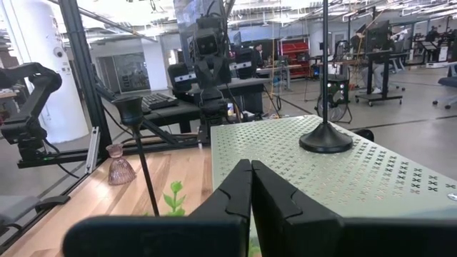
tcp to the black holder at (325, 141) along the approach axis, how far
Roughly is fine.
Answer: 7 in.
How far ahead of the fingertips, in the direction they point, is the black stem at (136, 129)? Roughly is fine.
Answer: 6 in.
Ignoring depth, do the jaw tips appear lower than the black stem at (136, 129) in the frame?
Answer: Yes.
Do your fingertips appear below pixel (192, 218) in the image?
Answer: No.
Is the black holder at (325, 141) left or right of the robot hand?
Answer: Right.
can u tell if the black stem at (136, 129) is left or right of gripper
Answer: Left.
